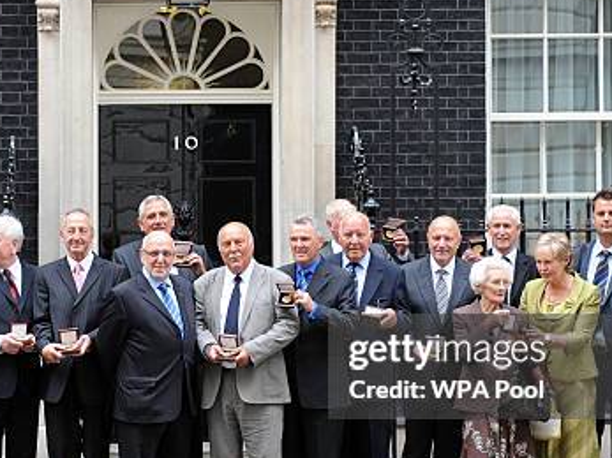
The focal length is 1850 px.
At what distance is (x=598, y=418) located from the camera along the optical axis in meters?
11.0

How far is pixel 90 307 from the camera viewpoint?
10.3 m

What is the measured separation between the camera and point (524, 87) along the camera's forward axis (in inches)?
571

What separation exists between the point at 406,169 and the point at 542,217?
1.18 metres

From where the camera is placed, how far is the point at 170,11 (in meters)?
13.7

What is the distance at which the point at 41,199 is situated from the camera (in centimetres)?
1372

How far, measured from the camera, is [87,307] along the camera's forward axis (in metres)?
10.3

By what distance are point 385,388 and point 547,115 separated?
170 inches

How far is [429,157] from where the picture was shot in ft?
46.4

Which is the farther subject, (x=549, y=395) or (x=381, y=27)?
(x=381, y=27)

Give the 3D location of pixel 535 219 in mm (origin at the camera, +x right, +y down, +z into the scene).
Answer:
(1785, -75, 14491)

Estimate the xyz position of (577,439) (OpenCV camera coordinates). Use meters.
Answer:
(1.54, 1.20, 10.59)

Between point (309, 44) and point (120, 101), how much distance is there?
155cm

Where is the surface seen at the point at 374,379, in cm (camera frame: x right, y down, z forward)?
(40, 87, 1068)

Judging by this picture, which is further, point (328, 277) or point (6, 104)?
point (6, 104)

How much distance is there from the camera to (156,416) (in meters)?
10.1

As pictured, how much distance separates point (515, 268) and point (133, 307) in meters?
2.44

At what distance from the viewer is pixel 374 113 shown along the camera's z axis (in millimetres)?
14030

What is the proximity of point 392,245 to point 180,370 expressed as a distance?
7.99 ft

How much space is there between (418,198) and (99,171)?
2456 millimetres

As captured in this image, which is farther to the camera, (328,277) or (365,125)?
(365,125)
